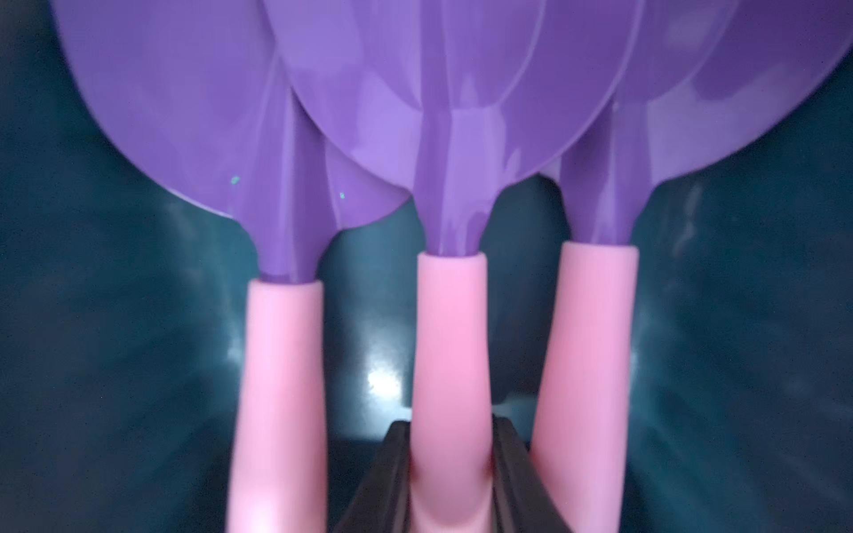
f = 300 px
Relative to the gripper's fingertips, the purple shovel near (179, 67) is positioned 53 millimeters to the left, 95 millimeters up and 8 millimeters forward.
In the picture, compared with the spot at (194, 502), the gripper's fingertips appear higher.
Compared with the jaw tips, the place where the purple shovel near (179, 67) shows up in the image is higher.
